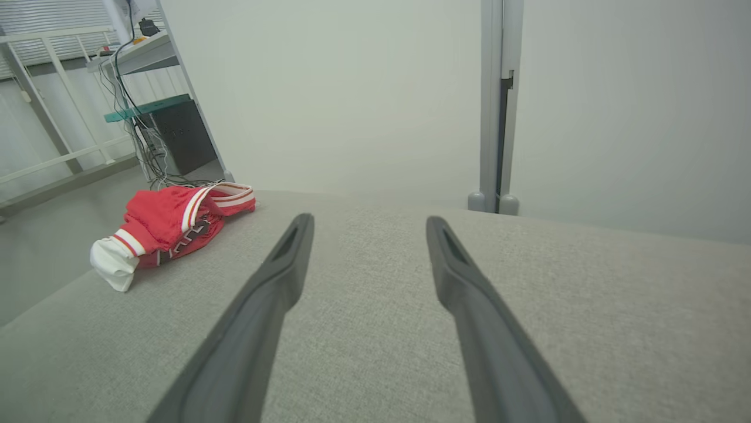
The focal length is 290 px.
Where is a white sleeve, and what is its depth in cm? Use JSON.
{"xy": [113, 260], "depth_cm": 32.7}
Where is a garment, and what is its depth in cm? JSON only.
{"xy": [176, 215], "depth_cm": 36.6}
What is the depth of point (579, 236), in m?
0.310
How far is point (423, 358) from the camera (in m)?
0.202
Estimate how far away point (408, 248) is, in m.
0.318
